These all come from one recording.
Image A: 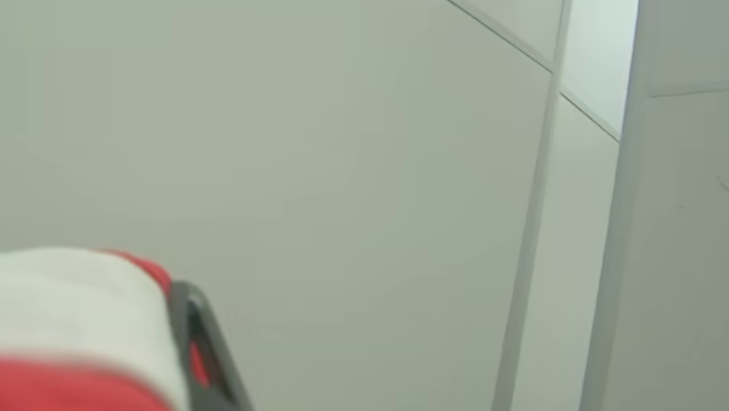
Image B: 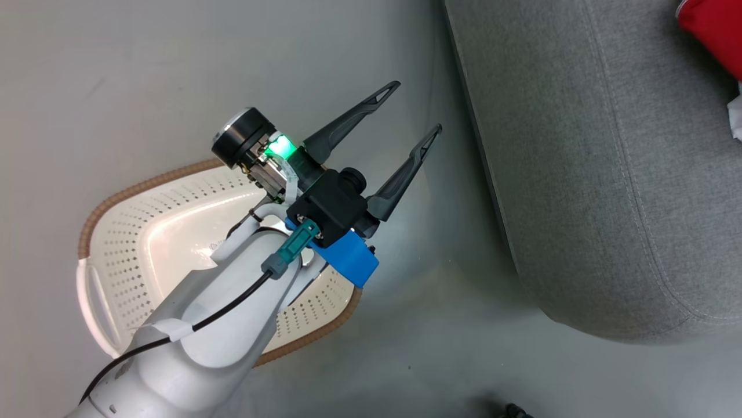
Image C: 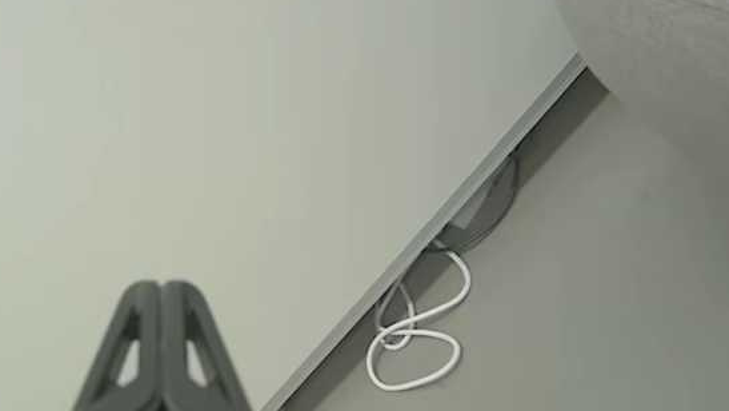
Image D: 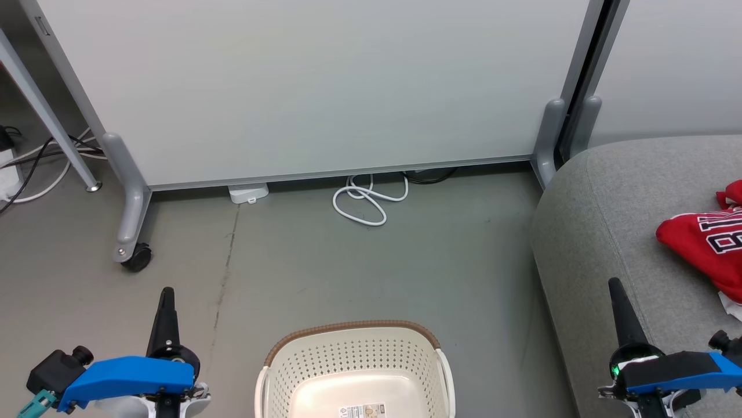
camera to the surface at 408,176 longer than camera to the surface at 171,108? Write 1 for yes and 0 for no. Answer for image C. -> 1
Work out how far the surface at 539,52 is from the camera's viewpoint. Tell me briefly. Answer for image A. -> Maybe 111.1 centimeters.
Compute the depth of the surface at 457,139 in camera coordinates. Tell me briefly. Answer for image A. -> Maybe 97.3 centimeters.
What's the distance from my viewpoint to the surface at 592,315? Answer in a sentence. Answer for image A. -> It's 111.1 centimeters away.
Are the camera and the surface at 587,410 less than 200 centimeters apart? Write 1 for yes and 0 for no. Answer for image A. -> 1
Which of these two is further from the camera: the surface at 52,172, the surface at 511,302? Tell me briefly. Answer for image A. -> The surface at 511,302, by depth.
